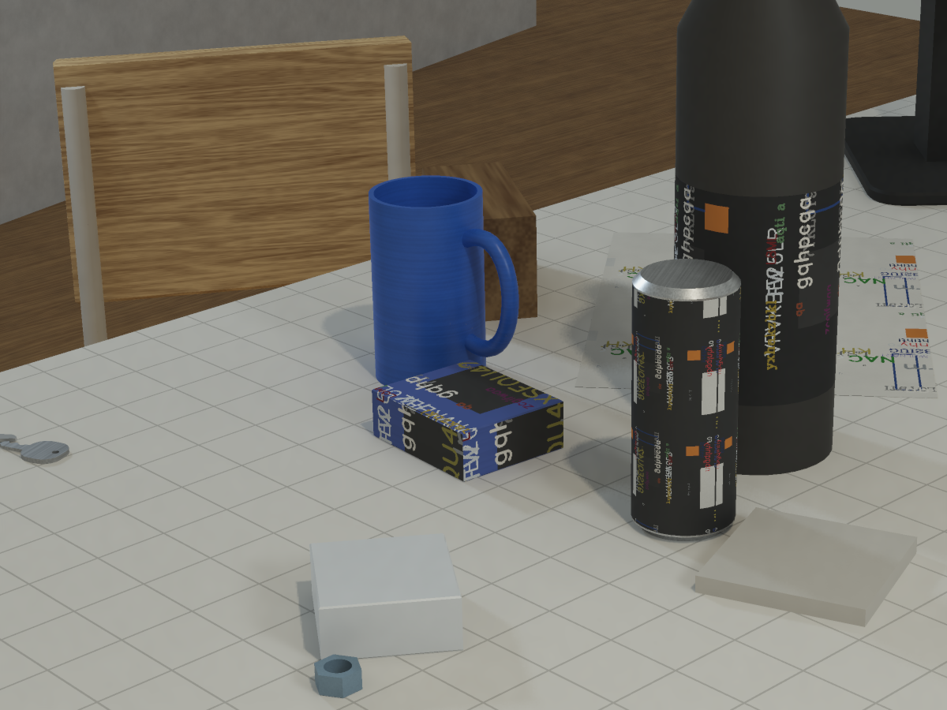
Check whether the nut at (338, 676) lies at a greater depth than the surface at (302, 283). nope
i need the depth for the can at (685, 398)
Tell me briefly. Maybe 105.7 centimetres.
How far does the surface at (764, 70) lie from the point of view of this shot? Tell me briefly. Looks like 108.2 centimetres.
How far does the mug at (434, 277) lie from the point of view of this shot? Tell me briefly. Maybe 125.3 centimetres.
In the actual world, the can at (685, 398) is how far from the mug at (434, 277)? Tell me briefly. Approximately 24.2 centimetres.
I'd like to know which is nearer the camera: the key at (39, 451) or the surface at (864, 166). Tell me briefly. The key at (39, 451) sits closer.
Distance from camera: which is greater, the surface at (874, 374) or the surface at (886, 633)? Tell me briefly. The surface at (874, 374) sits farther back.
Any idea how far the nut at (338, 676) is from the key at (39, 451)? Tell me briefly. The distance is about 32.6 centimetres.
